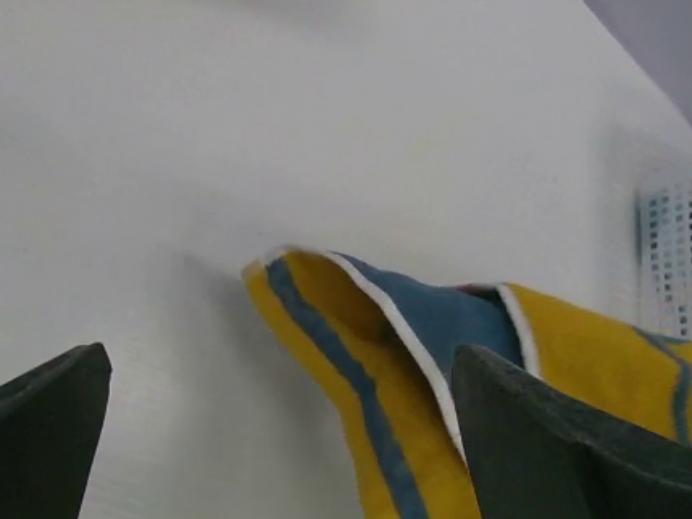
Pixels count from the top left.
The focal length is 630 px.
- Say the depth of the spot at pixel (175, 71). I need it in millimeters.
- Roughly 349 mm
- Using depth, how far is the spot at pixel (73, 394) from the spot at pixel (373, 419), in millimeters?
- Roughly 173 mm
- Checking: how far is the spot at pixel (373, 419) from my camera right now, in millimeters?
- Roughly 278 mm
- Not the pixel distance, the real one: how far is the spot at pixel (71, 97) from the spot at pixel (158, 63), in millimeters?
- Roughly 55 mm
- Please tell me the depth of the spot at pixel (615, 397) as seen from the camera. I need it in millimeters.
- Roughly 264 mm
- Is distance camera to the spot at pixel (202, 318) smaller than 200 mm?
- No
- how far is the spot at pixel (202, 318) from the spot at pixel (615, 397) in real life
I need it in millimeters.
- Roughly 205 mm
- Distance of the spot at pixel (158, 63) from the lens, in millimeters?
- Roughly 344 mm
